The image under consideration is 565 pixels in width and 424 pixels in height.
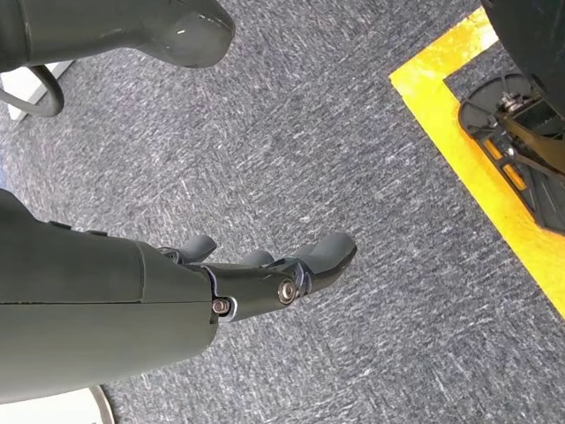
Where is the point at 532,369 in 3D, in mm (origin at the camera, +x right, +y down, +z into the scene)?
(353, 223, 561)

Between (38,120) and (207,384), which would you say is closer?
(207,384)

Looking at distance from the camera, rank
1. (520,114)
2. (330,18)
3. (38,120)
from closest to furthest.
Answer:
1. (520,114)
2. (330,18)
3. (38,120)

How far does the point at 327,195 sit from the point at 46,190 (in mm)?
877

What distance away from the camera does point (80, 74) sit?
1031 mm

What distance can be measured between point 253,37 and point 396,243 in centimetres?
50.4

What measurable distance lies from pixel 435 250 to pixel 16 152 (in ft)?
4.13

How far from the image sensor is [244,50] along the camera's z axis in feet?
2.62

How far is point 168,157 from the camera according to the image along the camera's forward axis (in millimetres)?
884

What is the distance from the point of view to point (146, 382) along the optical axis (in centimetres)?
86.6

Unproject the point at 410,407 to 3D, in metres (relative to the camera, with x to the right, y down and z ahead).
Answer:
(0.204, 0.315, 0.621)

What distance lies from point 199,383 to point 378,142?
61.1cm

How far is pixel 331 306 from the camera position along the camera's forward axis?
2.277 feet

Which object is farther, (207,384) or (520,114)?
(207,384)

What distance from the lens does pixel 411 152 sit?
652mm

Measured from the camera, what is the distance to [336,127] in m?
0.71

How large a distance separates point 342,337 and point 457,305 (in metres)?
0.20

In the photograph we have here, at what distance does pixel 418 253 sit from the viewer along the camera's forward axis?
0.64 metres

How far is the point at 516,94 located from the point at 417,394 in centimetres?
46.3

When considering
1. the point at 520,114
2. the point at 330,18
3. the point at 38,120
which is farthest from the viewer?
the point at 38,120

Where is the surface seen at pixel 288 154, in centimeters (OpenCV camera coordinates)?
(0.9, -11.3, 75.0)

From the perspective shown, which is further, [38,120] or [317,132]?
[38,120]

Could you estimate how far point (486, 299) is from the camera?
1.943 ft
